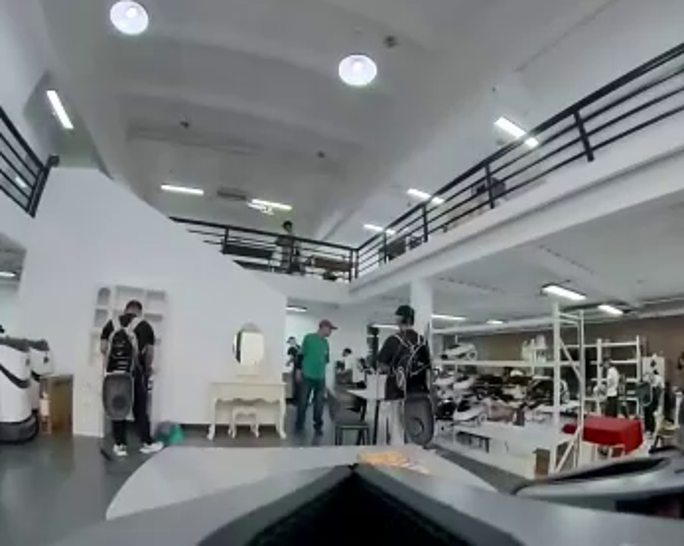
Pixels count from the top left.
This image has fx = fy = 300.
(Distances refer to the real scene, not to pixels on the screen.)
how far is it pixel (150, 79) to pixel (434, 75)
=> about 471 cm
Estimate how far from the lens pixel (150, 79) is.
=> about 424 cm
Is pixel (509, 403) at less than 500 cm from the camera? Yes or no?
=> yes
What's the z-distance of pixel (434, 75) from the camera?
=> about 445 cm
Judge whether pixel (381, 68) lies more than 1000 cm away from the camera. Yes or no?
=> no
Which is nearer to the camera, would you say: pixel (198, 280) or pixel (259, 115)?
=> pixel (198, 280)
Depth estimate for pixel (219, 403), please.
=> about 346 cm
